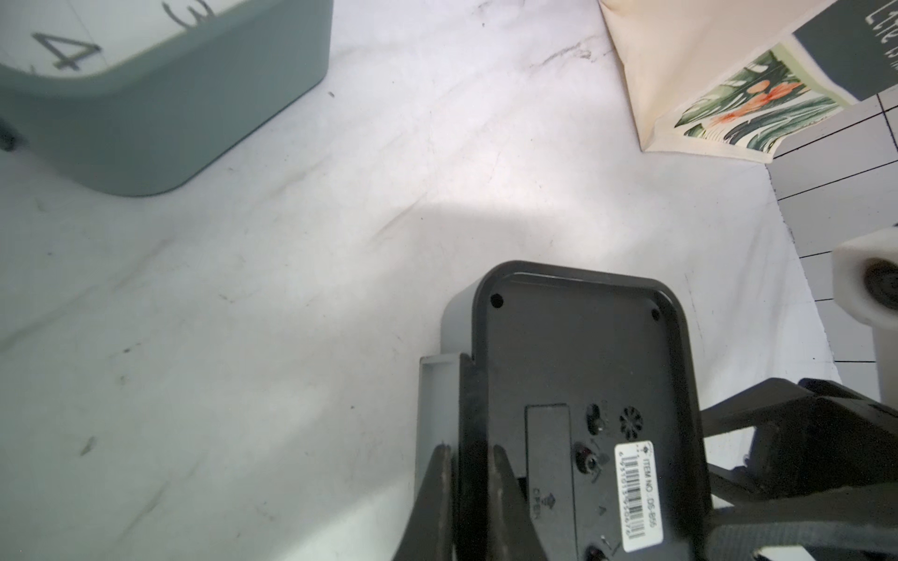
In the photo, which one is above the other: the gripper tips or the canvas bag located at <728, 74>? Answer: the canvas bag located at <728, 74>
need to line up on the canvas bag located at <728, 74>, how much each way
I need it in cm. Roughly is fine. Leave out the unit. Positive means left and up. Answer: -17, 11
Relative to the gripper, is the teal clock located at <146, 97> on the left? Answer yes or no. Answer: yes
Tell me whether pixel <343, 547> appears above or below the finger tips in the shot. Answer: below
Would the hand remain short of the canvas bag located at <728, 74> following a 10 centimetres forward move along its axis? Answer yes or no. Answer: yes
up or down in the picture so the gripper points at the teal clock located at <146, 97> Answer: up
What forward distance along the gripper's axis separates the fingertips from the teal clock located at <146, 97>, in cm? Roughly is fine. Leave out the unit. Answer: 2
